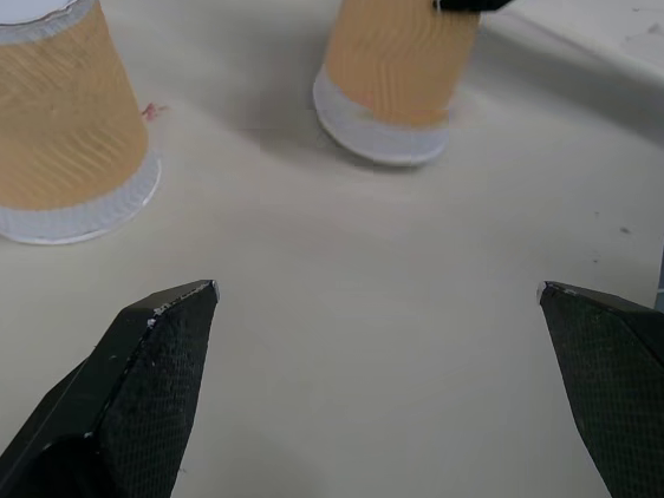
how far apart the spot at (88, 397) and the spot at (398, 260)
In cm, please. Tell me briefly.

Measured in 3D, the distance from the spot at (88, 397) to the spot at (398, 260) is 16.5 centimeters.

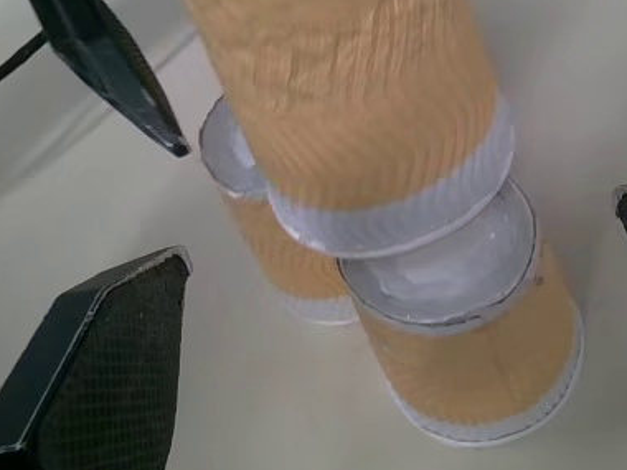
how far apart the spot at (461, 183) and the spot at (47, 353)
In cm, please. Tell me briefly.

Measured in 3D, the distance from the spot at (461, 183) to the spot at (47, 353) is 9.5 centimeters.

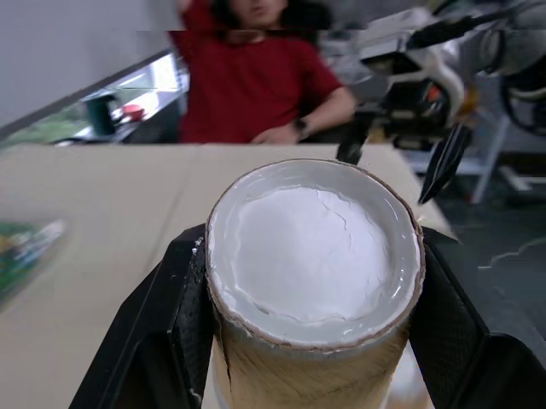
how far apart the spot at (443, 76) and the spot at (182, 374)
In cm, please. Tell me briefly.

Measured in 3D, the distance from the spot at (443, 76) to the spot at (182, 374) is 27.9 centimeters.

